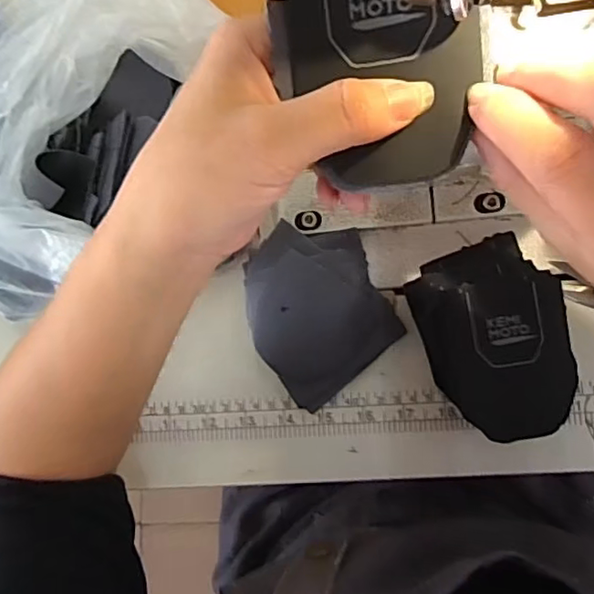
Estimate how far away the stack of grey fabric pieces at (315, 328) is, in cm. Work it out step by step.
Edge pixels: (263, 239), (362, 372)
Actual size ≈ 10.4 cm
Size in the image = √((362 − 263)² + (372 − 239)²) = 166 px
Focal length ≈ 570 px
Distance from the camera = focal length × actual size / size in the image = 570 × 10.4 / 166 = 35.7 cm
